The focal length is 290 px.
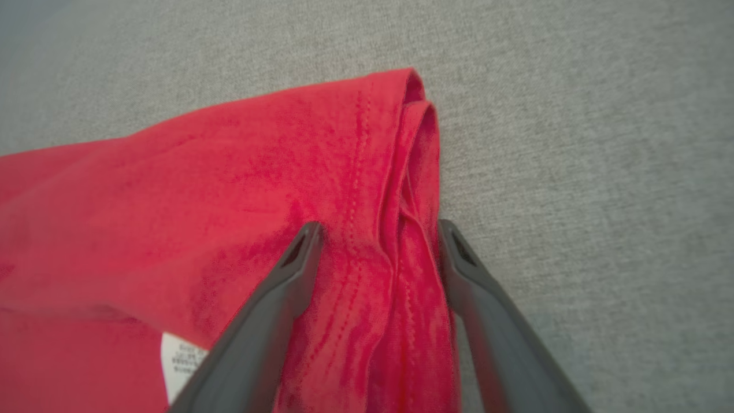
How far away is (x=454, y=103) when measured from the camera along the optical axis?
0.111m

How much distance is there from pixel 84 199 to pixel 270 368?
0.442 feet

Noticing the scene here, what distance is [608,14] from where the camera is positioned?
109mm

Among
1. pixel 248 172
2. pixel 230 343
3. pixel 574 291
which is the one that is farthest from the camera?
pixel 248 172

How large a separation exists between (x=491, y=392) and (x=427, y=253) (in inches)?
1.61

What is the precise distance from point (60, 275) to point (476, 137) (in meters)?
0.189

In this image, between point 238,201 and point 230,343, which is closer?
point 230,343

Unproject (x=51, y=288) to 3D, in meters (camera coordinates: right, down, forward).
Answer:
(-0.141, 0.037, 0.120)

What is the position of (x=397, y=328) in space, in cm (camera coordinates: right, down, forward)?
(1.0, 3.8, 8.9)

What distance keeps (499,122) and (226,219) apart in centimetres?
11.2

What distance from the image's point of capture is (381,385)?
87mm

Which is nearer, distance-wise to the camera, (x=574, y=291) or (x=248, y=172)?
(x=574, y=291)

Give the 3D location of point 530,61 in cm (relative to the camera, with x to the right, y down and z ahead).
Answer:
(6.4, -5.7, 11.0)

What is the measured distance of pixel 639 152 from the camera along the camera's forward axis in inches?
3.62

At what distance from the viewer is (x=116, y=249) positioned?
0.120 m

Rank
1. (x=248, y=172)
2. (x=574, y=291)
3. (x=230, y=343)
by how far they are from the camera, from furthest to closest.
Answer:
(x=248, y=172)
(x=574, y=291)
(x=230, y=343)

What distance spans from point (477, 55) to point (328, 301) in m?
0.112

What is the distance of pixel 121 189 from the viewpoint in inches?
4.98

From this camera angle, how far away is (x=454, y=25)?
0.401ft

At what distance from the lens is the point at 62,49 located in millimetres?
213

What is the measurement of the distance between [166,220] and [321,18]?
12.0 centimetres

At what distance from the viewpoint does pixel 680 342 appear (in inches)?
3.00

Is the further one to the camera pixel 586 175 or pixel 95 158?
pixel 95 158
